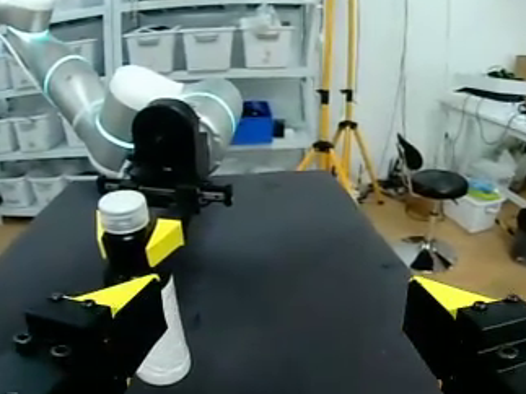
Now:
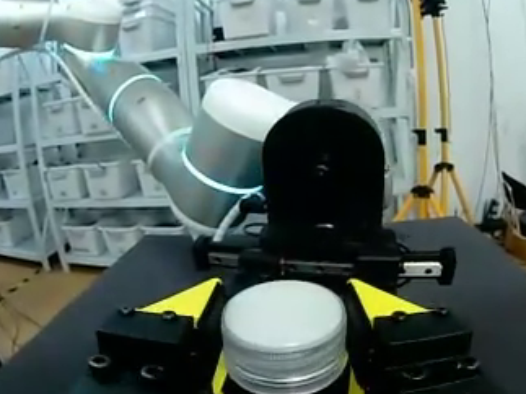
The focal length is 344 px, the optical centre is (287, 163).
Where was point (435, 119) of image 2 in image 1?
[340, 81]
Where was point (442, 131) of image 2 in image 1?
[347, 92]
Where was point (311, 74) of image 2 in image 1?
[225, 34]
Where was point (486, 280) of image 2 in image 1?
[328, 222]
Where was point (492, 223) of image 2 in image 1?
[396, 180]
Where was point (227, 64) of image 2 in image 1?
[149, 21]
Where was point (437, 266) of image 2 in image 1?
[222, 195]
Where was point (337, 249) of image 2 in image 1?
[169, 183]
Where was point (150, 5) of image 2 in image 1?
out of view
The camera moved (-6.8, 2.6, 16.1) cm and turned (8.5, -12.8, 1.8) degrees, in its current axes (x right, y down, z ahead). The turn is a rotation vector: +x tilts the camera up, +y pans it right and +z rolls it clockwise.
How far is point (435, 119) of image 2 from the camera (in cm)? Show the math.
Match in image 1: (340, 81)
Lens distortion: too large to triangulate
Depth by eye ≈ 209.4 cm
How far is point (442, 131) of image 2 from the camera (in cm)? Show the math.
Match in image 1: (347, 92)
Lens distortion: too large to triangulate
Depth by eye ≈ 181.7 cm
